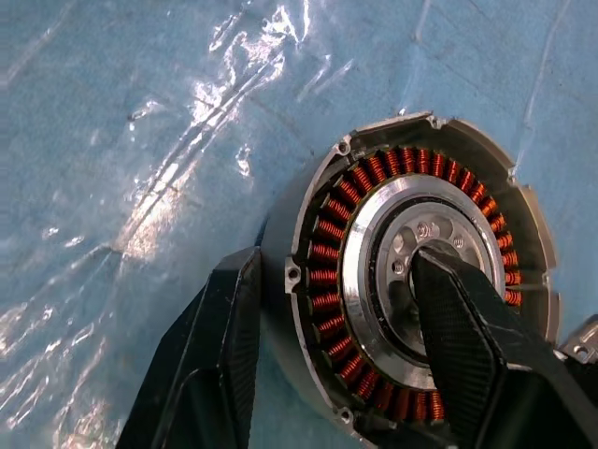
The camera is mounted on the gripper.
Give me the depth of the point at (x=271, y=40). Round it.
5 in

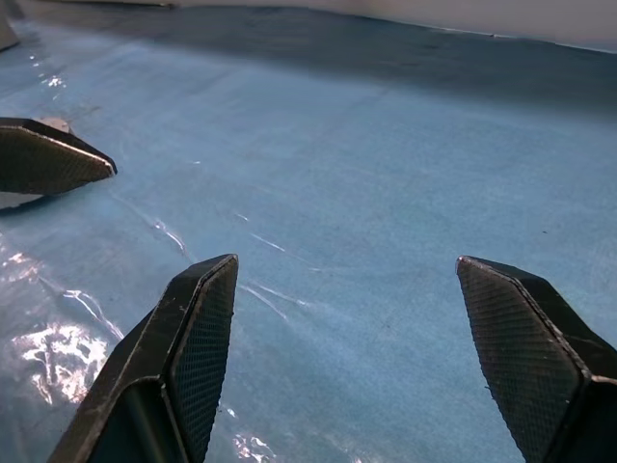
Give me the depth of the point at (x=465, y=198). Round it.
10 in

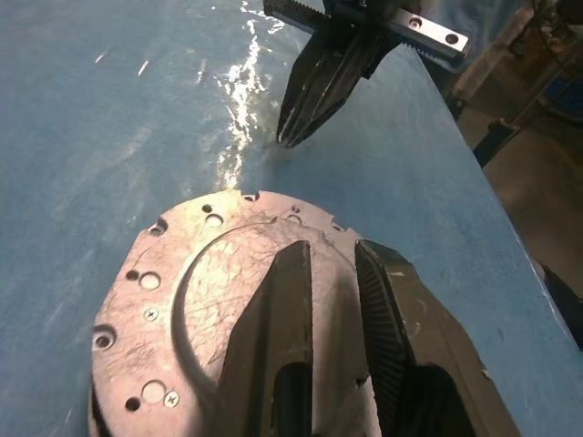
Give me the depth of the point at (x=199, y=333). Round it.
3 in

